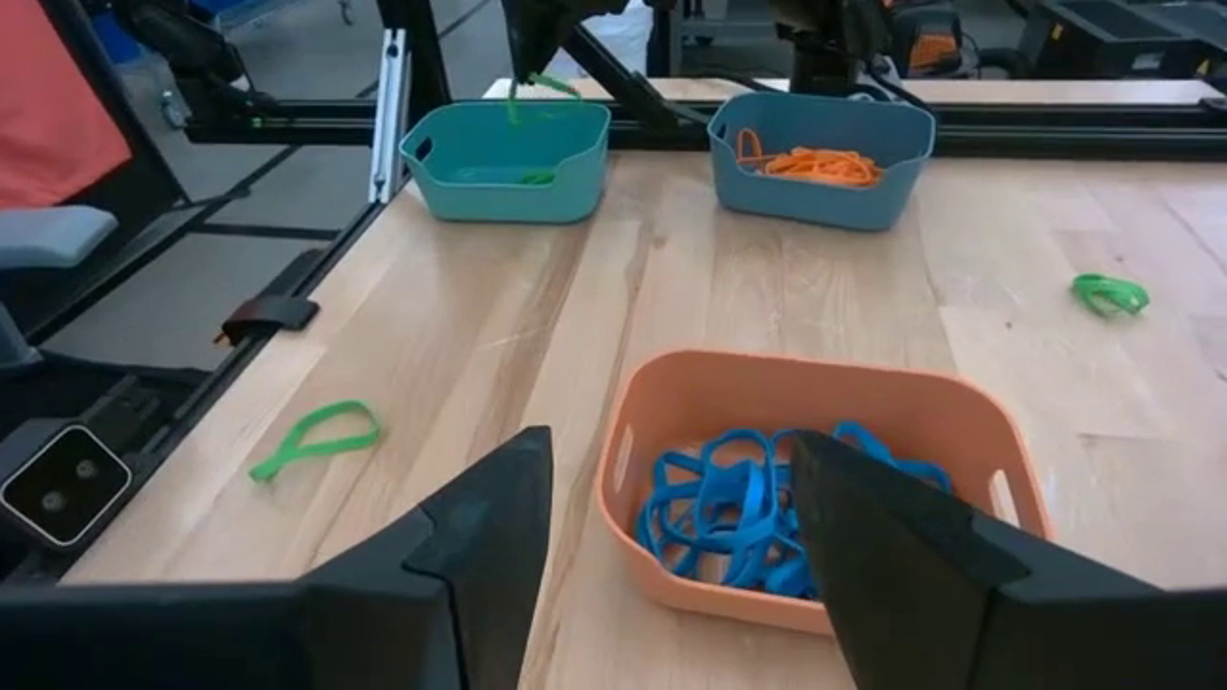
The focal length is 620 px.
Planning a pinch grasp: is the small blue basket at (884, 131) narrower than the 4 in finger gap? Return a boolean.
False

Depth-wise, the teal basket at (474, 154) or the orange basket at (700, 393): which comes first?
orange basket

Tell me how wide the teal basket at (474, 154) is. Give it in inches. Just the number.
5.7

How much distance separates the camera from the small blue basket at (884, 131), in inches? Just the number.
19.3

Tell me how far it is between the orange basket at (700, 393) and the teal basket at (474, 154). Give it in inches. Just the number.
14.0

